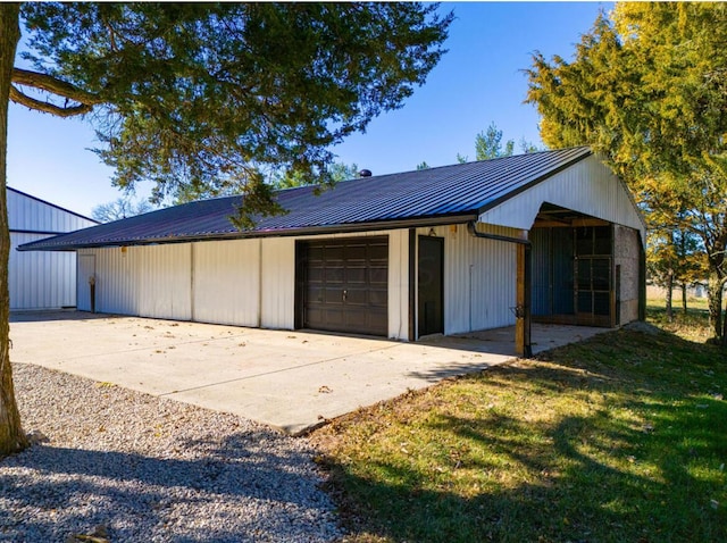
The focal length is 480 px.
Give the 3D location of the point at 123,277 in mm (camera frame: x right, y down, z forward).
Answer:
(-8228, 214, 16594)

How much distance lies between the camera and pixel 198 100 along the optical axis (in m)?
5.25

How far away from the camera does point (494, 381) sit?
6246mm

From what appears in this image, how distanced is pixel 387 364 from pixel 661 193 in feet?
49.3

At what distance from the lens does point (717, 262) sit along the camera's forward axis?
16.2 m

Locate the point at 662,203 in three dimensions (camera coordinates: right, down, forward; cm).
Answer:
(1094, -247, 1770)

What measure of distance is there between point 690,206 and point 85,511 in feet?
62.2

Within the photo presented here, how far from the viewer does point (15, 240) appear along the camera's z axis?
61.6ft

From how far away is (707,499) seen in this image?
334cm

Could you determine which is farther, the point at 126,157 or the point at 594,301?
the point at 594,301

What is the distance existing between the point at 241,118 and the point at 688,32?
468 inches

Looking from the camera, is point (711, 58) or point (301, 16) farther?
point (711, 58)

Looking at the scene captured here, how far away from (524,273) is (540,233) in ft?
25.7

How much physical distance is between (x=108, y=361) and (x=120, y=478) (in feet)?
15.6

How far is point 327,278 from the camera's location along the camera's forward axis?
11359mm

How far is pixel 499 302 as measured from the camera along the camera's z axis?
12.5 m

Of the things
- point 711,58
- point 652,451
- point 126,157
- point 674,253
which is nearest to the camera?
point 652,451

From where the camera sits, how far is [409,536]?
110 inches

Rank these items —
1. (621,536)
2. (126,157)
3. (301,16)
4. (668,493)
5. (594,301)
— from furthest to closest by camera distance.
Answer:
(594,301) → (126,157) → (301,16) → (668,493) → (621,536)

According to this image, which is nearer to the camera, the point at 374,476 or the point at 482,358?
the point at 374,476

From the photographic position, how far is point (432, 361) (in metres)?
7.59

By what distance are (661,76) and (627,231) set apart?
15.7ft

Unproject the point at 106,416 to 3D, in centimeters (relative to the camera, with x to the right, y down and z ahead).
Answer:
(-247, 139, 465)
